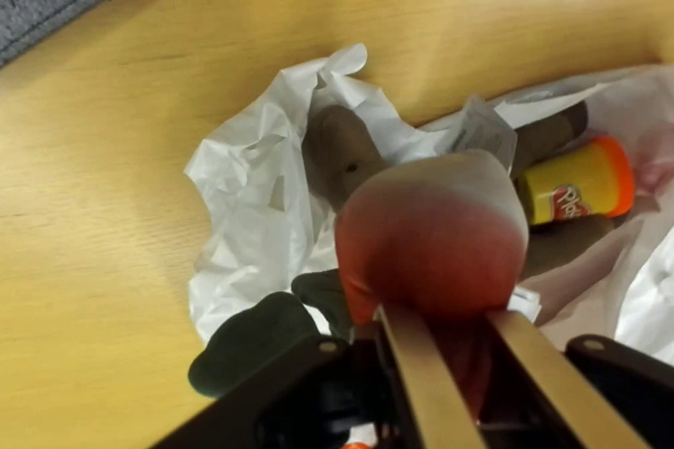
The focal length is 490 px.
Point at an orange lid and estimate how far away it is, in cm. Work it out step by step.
Pixel: (607, 143)
Edge pixels: (609, 136), (622, 213)
Size in pixels = √((622 − 609)² + (213 − 136)²) = 78 px
Actual size ≈ 5.1 cm
Distance = focal length × actual size ÷ size in pixels = 490 × 5.1 ÷ 78 = 32.0 cm
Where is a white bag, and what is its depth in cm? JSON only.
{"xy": [664, 106], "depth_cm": 31.2}
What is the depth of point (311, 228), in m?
0.313
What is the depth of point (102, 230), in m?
0.373
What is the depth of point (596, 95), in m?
0.317
